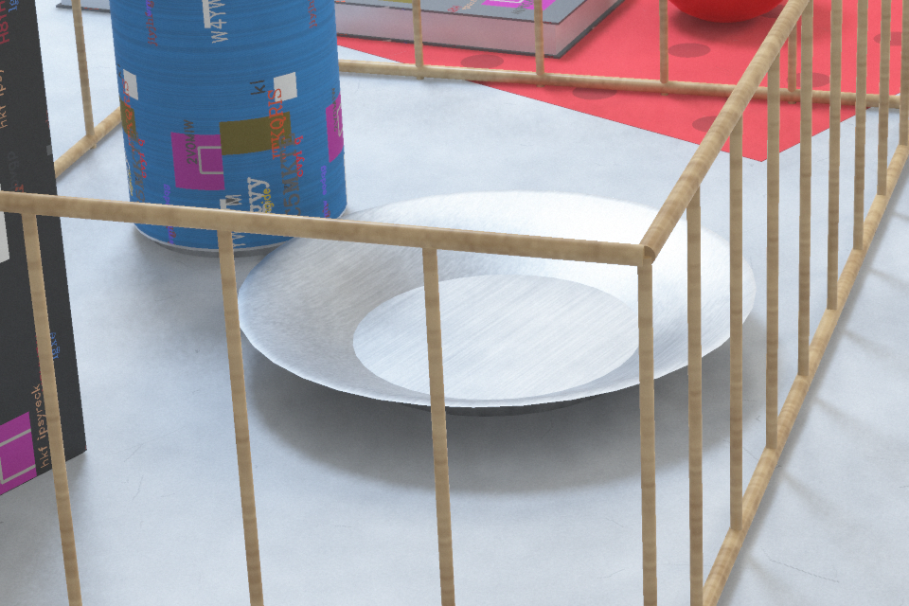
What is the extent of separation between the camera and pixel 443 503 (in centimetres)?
61.5

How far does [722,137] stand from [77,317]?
292 mm

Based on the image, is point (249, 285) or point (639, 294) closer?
point (639, 294)

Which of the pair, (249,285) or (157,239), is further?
(157,239)

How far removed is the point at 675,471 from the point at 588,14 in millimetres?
376

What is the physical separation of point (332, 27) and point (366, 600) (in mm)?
259

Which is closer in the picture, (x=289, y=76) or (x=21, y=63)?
(x=21, y=63)

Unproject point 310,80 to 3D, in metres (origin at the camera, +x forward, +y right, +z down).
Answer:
(0.877, -0.047, -0.073)

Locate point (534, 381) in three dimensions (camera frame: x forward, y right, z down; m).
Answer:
(0.790, 0.024, 0.023)

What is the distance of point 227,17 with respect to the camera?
85.3 centimetres

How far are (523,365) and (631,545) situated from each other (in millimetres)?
105

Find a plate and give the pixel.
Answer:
(487, 304)

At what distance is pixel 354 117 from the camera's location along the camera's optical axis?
3.302 feet

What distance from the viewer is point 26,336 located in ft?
2.431

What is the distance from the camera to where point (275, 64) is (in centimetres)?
86.5

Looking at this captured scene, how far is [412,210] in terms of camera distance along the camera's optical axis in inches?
34.51

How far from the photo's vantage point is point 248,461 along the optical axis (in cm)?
62.8

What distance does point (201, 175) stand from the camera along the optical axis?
0.877m
